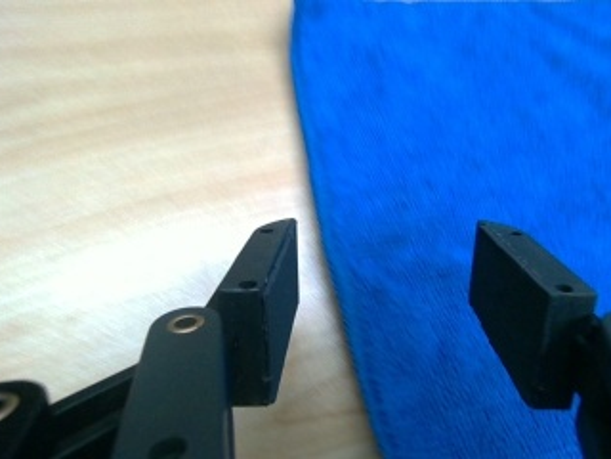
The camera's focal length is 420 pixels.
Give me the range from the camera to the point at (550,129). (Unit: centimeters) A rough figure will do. 18 centimeters
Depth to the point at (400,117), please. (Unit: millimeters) 175 millimeters
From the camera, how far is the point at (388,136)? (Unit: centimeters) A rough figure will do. 17 centimeters
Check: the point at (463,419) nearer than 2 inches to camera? no
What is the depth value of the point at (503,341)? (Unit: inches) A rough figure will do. 3 inches
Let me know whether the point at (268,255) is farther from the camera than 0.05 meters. yes
